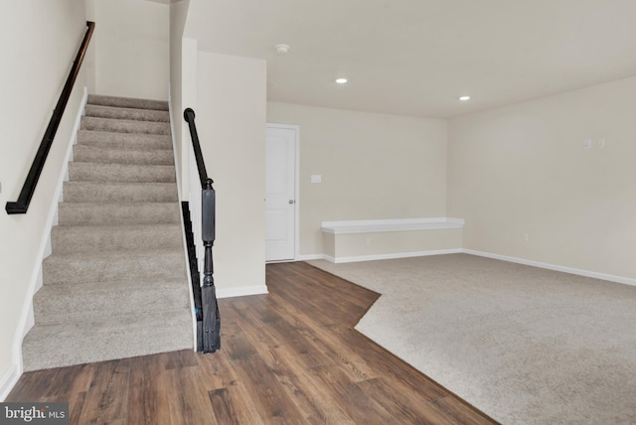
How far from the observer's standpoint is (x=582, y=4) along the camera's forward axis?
8.69 feet

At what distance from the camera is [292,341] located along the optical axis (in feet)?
8.86

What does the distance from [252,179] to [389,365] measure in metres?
2.31

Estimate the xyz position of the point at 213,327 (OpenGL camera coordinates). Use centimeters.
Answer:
(-67, -73, -238)

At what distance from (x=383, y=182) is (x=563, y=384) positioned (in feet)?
15.4

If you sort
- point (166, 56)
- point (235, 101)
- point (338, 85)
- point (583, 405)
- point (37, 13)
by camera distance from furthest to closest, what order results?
point (166, 56) → point (338, 85) → point (235, 101) → point (37, 13) → point (583, 405)

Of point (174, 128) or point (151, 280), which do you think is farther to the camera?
point (174, 128)

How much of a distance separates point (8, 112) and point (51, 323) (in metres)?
1.29

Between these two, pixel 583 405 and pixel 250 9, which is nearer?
pixel 583 405

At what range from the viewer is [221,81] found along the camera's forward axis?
3711mm

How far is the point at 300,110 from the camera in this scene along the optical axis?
229 inches

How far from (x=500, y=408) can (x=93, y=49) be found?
6.09 meters

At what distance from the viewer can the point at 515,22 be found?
9.49 ft

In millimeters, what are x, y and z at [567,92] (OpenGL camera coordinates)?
(3352, 1606, -5012)

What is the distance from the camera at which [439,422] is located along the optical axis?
1754 millimetres

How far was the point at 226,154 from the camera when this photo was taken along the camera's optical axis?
12.4ft

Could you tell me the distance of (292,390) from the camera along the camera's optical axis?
202 centimetres

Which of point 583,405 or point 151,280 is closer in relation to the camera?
point 583,405

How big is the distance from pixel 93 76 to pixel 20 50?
3303mm

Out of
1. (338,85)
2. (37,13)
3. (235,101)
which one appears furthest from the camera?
(338,85)

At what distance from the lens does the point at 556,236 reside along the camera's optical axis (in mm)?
5199

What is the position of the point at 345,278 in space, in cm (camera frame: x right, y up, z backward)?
(34, -82, -466)

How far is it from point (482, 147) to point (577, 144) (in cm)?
153
